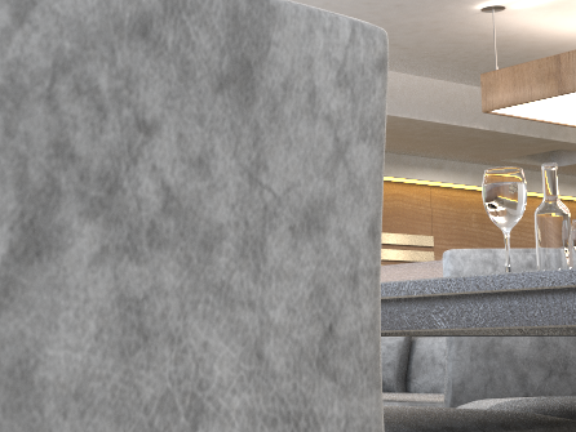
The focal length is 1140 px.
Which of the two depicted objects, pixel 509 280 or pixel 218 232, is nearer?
pixel 218 232

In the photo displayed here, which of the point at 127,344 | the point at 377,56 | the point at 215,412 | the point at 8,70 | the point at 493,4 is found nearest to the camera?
the point at 8,70

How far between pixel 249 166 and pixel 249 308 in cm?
8

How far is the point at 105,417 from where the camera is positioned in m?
0.58

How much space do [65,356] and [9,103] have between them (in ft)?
0.42

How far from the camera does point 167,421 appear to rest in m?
0.61

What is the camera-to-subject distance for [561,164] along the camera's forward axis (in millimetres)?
10597

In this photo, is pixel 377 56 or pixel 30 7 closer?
pixel 30 7

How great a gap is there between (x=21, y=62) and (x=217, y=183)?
0.14 m

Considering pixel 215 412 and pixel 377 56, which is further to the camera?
pixel 377 56

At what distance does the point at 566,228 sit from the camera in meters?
1.77

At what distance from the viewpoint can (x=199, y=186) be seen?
0.62 meters

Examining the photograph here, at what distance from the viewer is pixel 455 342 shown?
2.35m

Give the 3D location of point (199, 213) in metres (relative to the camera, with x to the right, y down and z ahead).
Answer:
(-0.05, 0.00, 0.63)

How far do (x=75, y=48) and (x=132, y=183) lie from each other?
3.0 inches

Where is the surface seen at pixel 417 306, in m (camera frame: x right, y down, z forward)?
(0.15, 0.11, 1.38)

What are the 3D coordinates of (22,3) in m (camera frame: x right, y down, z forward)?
(-0.13, -0.10, 0.54)

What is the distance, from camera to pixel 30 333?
0.55 meters

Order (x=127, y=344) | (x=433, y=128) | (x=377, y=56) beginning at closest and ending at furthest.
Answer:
(x=127, y=344)
(x=377, y=56)
(x=433, y=128)

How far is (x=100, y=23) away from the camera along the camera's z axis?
1.88ft

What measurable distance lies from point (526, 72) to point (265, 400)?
6010 millimetres

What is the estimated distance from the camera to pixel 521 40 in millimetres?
7459

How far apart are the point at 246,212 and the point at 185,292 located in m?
0.06
